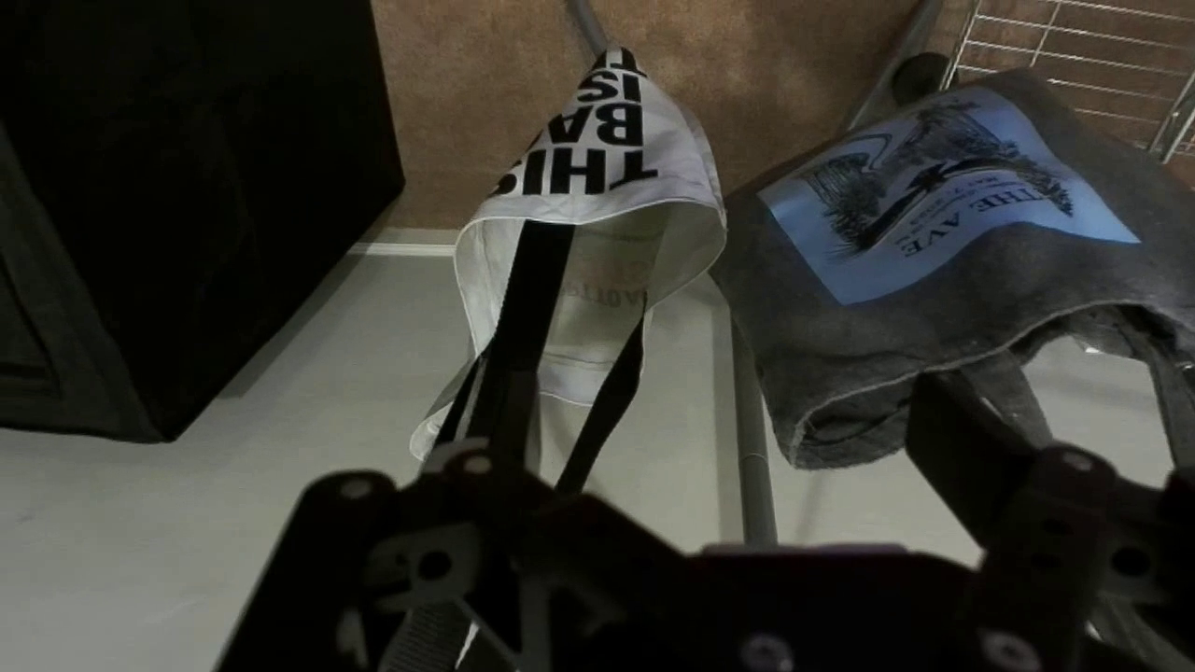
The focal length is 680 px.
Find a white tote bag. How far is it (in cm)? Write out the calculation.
Location: (611, 175)
Opposite edges: (511, 168), (666, 296)
Apparent span = sqrt((666 - 511)**2 + (296 - 168)**2) = 201 px
True span ~ 13.2 cm
Depth = focal length * true span / apparent span = 680 * 13.2 / 201 = 44.7 cm
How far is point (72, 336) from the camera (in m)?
0.706
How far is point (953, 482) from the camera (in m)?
0.142
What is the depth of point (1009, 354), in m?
0.332
